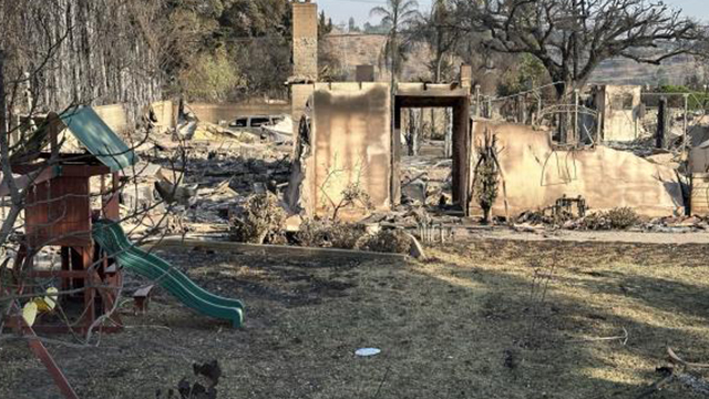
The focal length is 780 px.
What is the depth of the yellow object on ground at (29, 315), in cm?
575.8
